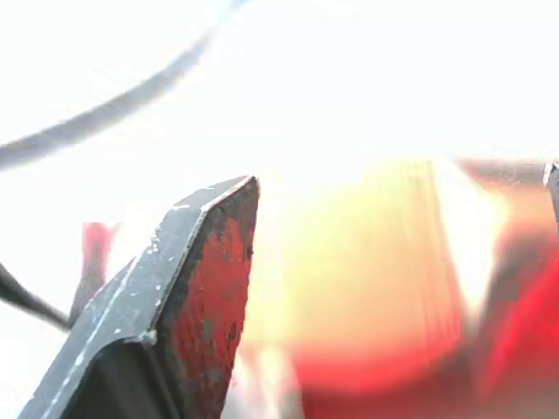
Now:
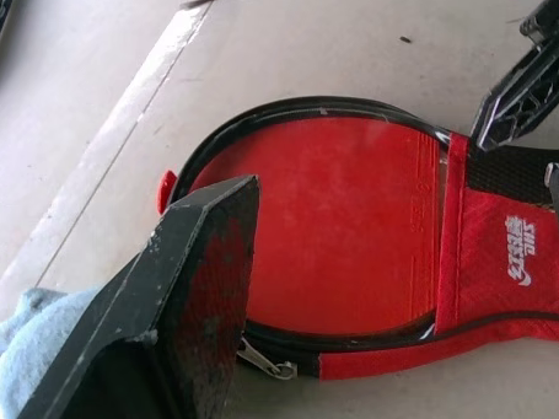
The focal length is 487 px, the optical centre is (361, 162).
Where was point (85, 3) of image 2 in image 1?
[289, 40]
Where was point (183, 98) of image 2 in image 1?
[374, 148]
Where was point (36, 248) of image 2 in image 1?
hidden
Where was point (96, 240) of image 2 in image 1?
hidden
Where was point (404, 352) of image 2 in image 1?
out of view
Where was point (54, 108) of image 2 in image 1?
[232, 133]
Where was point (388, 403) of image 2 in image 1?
out of view
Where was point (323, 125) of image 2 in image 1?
out of view
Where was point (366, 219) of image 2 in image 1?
out of view
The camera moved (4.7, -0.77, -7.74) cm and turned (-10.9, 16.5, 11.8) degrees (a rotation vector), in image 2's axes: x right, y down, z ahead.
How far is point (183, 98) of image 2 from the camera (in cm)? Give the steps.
Match in image 1: (374, 148)
Lens distortion: small
With the camera's turn undone = (374, 148) rotated by (10.9, -16.5, -11.8) degrees = (216, 64)
Disparity in y = 64 - 98 = -34 px
Pixels from centre = 64 - 162 = -98 px
Depth = (focal length * move down - pixels from centre * move ahead) / disparity = (487 * (-0.77) - (-98) * (-7.74)) / (-34) = (-374.99 - 758.52) / (-34) = -1133.51 / (-34) = 33.3 cm
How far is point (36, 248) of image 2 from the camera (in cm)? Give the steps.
Match in image 1: hidden, so can't triangulate
Depth by eye: about 25.1 cm
